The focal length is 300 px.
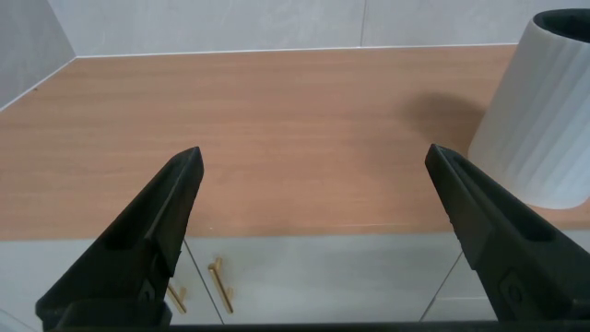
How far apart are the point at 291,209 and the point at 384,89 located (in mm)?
372

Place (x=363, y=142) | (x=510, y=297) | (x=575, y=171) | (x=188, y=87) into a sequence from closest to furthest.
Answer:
1. (x=510, y=297)
2. (x=575, y=171)
3. (x=363, y=142)
4. (x=188, y=87)

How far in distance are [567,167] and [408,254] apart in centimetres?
20.4

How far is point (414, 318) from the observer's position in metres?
0.571

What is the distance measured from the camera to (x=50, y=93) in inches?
25.01

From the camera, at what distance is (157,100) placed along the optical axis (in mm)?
599

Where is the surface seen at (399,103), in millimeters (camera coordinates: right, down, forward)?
(201, -126, 568)

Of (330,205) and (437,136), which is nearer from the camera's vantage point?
(330,205)

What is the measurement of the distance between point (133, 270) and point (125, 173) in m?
0.416

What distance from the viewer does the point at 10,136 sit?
0.513 m

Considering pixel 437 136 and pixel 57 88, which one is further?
pixel 57 88

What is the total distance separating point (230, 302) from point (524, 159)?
47.0 centimetres

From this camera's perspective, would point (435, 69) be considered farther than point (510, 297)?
Yes

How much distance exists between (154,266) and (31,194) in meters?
0.461

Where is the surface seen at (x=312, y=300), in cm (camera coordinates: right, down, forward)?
(3.1, 22.2, 50.3)

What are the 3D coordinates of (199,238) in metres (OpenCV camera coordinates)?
(-0.111, 0.081, 0.347)

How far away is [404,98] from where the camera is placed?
23.08 inches

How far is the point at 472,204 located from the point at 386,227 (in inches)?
10.65

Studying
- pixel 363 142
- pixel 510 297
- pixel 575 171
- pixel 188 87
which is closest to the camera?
pixel 510 297

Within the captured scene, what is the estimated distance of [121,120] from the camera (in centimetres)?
54.4

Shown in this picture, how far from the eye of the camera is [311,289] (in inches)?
18.55

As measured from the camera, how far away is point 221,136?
0.495m

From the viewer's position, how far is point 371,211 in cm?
36.9
